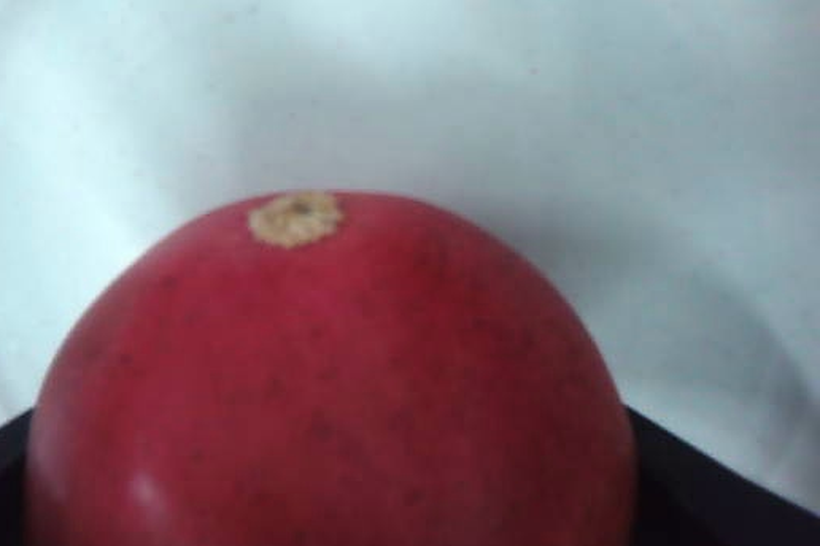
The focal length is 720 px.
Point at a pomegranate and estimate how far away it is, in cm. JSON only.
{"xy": [328, 418], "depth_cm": 6.7}
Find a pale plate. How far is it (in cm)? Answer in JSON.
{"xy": [43, 86], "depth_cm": 12.6}
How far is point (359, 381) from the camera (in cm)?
6.8
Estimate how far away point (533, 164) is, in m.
0.119
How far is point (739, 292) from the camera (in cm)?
11.8
